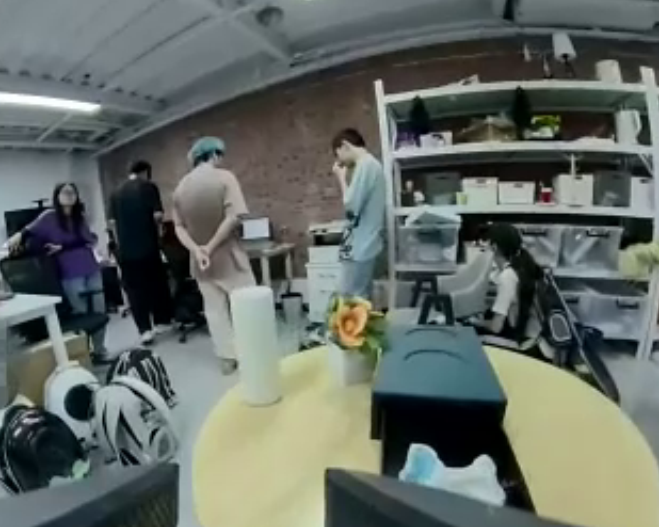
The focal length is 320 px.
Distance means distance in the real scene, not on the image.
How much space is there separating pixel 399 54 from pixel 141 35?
2.349 m

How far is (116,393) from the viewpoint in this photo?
104.7 cm

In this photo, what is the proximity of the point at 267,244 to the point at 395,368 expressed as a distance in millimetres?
2900

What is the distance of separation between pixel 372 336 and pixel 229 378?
1791mm

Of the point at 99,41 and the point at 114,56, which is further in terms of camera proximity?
the point at 114,56

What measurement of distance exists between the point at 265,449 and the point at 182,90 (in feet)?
14.508

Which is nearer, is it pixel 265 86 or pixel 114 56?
pixel 114 56

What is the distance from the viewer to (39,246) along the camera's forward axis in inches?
74.72

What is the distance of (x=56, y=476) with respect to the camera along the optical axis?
2.410ft

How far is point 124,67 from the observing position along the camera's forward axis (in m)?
2.716

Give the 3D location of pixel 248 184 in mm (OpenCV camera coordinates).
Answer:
(-883, -906, 3525)

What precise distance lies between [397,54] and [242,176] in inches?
79.79

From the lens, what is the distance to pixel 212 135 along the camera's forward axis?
3.611 metres

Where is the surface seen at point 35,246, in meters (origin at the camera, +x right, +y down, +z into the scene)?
(-2.277, -0.218, 1.872)

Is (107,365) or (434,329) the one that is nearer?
(434,329)

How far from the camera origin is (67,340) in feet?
4.207

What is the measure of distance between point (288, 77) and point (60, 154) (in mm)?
3727

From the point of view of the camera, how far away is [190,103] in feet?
11.456

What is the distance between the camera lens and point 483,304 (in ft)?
4.983

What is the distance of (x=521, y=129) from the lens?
216.3 centimetres

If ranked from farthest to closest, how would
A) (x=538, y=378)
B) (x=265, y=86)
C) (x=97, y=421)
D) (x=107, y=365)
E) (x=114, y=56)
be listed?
(x=265, y=86) > (x=114, y=56) > (x=107, y=365) > (x=97, y=421) > (x=538, y=378)

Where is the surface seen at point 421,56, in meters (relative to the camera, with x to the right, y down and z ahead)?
(0.905, -1.906, 2.822)

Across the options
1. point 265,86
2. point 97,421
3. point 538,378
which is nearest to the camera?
point 538,378
